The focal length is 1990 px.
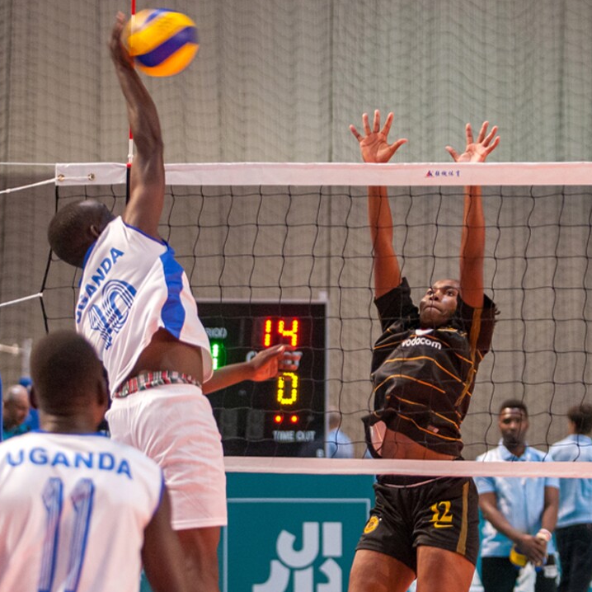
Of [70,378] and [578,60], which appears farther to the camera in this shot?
[578,60]

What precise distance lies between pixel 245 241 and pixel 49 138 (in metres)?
2.42

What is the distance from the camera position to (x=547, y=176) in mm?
9606

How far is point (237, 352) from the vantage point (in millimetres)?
14381

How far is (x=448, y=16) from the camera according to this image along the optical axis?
21.7 m

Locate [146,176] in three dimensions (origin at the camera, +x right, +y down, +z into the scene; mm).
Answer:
(-539, -429, 7171)

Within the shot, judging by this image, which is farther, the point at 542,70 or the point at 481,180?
the point at 542,70

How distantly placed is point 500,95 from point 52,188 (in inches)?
196

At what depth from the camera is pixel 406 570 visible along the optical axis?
8.69 metres

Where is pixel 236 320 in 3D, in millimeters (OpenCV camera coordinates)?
(-434, 177, 14475)

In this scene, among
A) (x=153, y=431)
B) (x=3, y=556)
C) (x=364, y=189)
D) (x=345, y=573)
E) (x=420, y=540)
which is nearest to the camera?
(x=3, y=556)

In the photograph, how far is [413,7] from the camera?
21.7m

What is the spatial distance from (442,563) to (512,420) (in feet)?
23.3

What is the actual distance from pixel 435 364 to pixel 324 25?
12.8m

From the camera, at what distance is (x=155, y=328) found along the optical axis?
6850 mm

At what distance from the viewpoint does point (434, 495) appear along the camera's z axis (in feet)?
29.0

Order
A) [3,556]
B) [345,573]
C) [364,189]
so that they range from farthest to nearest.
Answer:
[364,189] → [345,573] → [3,556]

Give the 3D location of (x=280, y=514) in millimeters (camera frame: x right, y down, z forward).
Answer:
(-114, 1629, 14825)

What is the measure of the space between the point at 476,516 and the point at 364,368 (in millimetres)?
12073

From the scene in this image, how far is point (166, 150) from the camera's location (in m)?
21.3

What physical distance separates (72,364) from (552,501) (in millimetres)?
10569

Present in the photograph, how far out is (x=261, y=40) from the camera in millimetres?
21676

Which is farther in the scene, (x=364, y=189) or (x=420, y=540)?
(x=364, y=189)
